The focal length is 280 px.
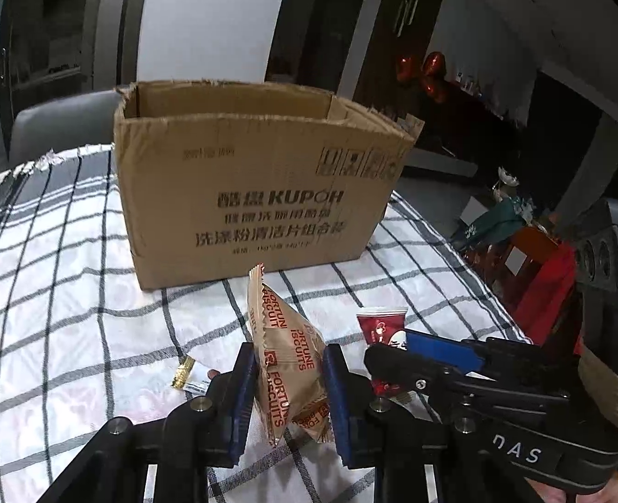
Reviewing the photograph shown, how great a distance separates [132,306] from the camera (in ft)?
0.668

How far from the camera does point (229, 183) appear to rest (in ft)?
0.601

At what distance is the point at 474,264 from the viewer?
0.505 metres

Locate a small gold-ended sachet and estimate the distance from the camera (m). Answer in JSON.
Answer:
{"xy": [190, 377], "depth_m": 0.171}

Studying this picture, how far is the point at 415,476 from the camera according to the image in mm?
48

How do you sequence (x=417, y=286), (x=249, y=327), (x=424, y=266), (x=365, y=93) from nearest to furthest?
1. (x=249, y=327)
2. (x=417, y=286)
3. (x=424, y=266)
4. (x=365, y=93)

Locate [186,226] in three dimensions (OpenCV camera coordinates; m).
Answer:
(-0.088, -0.019, 0.191)

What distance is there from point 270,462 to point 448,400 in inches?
4.88

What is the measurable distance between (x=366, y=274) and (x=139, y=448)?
0.279 metres

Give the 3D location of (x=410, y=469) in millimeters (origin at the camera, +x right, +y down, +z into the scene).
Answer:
(26, 51, 50)

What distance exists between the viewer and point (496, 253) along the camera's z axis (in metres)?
0.509

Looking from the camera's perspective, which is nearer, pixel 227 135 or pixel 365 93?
pixel 227 135

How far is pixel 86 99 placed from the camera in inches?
16.04

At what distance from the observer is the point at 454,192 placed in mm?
2905

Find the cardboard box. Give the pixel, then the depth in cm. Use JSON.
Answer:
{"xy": [257, 197], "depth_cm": 20.2}

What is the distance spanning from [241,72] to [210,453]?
1408 millimetres

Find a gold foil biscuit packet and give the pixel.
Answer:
[289, 363]

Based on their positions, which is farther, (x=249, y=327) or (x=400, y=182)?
(x=400, y=182)

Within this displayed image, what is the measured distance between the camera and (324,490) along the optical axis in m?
0.136

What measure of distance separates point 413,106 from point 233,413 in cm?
291.3
